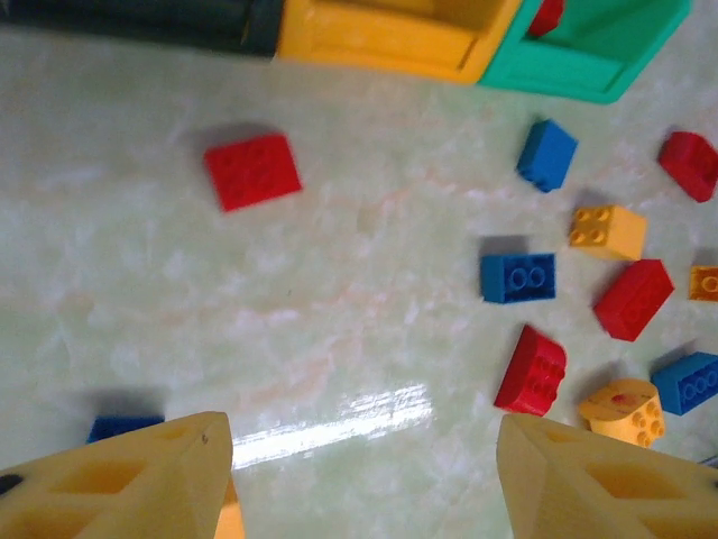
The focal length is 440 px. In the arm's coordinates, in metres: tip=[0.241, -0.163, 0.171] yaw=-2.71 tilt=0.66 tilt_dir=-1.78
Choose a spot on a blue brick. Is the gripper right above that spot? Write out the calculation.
Blue brick: pixel (544, 162)
Spot straight below the gripper: (243, 323)
Gap right in the picture ≈ 0.201 m
Gap up in the picture ≈ 0.106 m
Picture right, in the arm's axes = (cos(yaw), sin(yaw)) = (cos(-2.71), sin(-2.71)) = (-0.908, -0.418)
Picture up, in the arm's axes = (-sin(yaw), cos(yaw)) = (0.418, -0.908)
Move = gap right × picture right + gap up × picture up = 0.201 × (-0.908, -0.418) + 0.106 × (0.418, -0.908) = (-0.138, -0.180) m
New position = tip + move = (0.241, -0.163) + (-0.138, -0.180) = (0.103, -0.343) m
Length of the move = √((-0.138)² + (-0.180)²) = 0.227 m
Lined up (within 0.02 m)? 0.227 ≥ 0.02, so no
